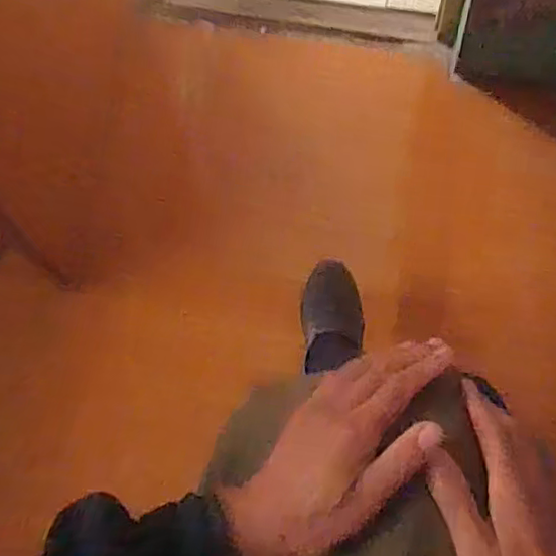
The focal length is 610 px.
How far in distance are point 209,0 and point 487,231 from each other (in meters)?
0.832

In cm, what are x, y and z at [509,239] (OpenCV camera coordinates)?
(46.4, -7.8, 117.2)

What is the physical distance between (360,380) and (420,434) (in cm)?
5.9

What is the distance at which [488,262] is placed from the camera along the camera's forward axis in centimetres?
116.4

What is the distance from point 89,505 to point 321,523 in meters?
0.146

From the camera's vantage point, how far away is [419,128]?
1.358 metres

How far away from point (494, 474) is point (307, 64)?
118.9cm

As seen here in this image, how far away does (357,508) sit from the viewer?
387 mm

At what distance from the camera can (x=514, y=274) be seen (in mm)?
1128

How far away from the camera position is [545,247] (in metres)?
1.117

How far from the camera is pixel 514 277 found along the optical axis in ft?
3.697

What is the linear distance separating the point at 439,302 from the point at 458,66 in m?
0.542

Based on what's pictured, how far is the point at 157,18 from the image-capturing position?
1337 mm

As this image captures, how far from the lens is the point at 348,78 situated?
1.389 meters

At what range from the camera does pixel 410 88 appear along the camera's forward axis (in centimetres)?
135.5

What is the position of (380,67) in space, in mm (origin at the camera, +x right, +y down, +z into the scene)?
(243, -497, 1370)

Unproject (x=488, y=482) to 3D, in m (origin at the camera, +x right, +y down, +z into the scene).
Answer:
(0.136, 0.130, 0.397)
